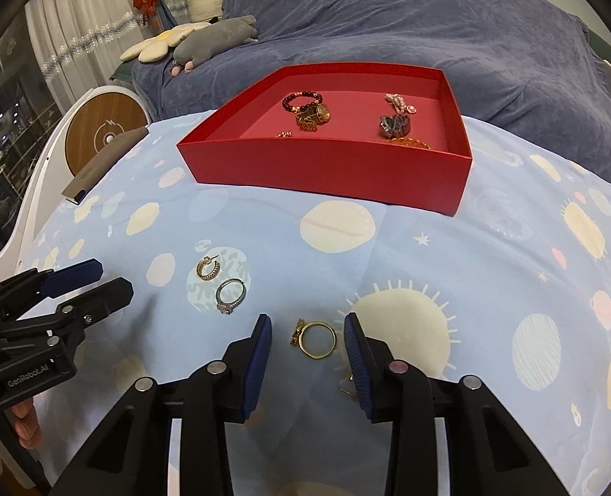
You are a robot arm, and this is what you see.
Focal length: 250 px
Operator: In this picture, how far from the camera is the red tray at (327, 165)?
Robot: 16.4 cm.
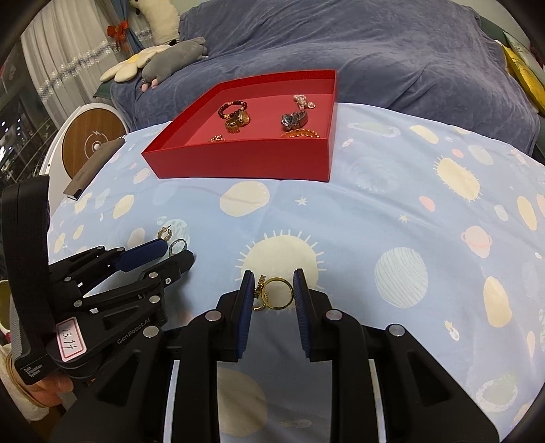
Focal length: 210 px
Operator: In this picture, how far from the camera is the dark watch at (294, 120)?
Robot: 25.7 cm.
